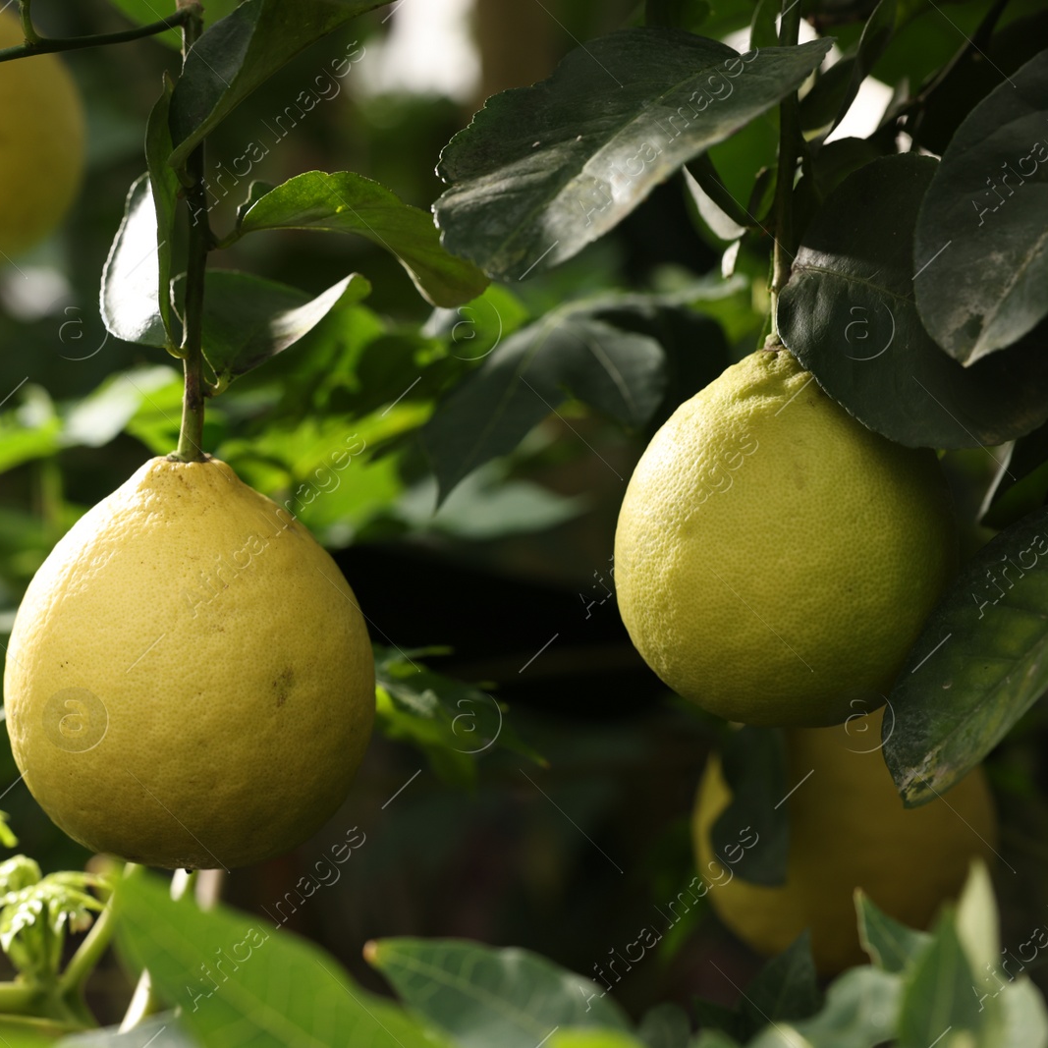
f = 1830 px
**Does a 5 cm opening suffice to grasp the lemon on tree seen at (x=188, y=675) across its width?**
No

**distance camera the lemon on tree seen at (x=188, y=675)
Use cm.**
About 42.3 cm

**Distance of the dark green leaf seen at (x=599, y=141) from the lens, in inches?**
About 15.7 in

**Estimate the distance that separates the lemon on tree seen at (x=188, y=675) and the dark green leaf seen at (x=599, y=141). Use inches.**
About 5.9 in

